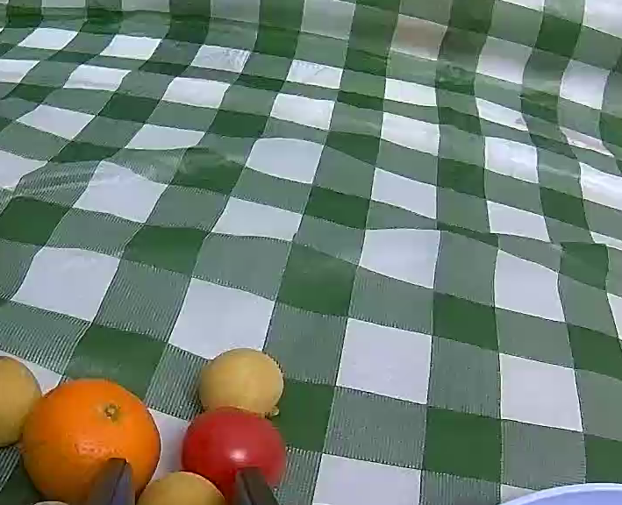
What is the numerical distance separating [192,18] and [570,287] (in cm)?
29.3

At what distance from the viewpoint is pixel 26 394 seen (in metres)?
0.170

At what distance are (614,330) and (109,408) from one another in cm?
21.4

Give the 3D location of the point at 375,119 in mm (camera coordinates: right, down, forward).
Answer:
(38, -75, 367)

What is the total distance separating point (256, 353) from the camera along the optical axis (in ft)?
0.670

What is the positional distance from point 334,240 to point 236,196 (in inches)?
1.89

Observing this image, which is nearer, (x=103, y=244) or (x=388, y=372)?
(x=388, y=372)

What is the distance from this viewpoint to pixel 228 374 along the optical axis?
19.6 cm

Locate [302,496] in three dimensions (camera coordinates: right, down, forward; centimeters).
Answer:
(-0.1, 7.2, 18.6)

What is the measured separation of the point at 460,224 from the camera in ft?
1.012

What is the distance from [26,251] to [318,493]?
143mm

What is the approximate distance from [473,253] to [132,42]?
26.7 cm

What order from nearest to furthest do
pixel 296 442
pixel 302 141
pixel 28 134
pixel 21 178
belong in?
1. pixel 296 442
2. pixel 21 178
3. pixel 28 134
4. pixel 302 141

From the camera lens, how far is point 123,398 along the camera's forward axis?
16.9 centimetres

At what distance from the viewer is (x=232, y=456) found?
0.168m

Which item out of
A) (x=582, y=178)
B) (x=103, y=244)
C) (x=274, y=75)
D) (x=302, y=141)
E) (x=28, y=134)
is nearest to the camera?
(x=103, y=244)

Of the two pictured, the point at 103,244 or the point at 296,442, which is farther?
the point at 103,244

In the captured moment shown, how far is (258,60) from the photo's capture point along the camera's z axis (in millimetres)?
413

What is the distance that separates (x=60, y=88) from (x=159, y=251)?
6.33 inches

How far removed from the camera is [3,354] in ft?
0.645

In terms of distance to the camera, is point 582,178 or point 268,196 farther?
point 582,178

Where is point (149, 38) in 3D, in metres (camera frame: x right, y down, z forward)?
(-0.104, -0.148, 0.422)

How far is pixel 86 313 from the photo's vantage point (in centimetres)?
22.0
